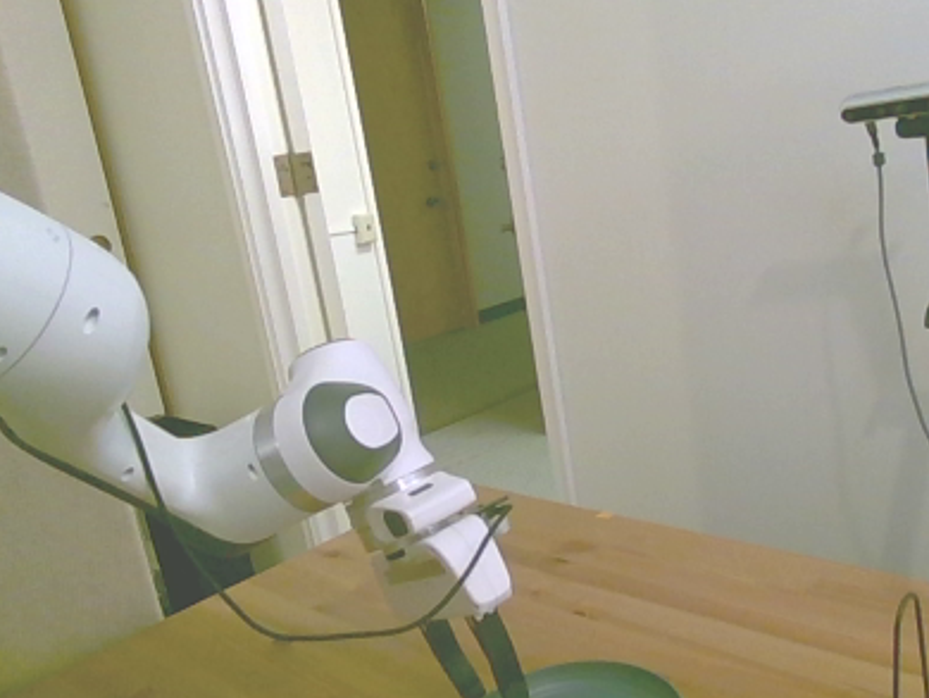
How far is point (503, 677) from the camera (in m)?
0.78
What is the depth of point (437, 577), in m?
0.78
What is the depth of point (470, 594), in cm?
73.8
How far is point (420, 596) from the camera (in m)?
0.83
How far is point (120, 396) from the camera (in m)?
0.56
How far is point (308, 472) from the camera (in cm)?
69.6
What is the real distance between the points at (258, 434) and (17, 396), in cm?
20.2
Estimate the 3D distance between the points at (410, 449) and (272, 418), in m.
0.13
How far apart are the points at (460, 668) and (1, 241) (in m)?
0.54
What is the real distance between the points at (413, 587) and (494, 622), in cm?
9.3
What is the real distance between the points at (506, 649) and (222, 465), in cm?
27.1
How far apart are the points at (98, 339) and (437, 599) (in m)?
0.37
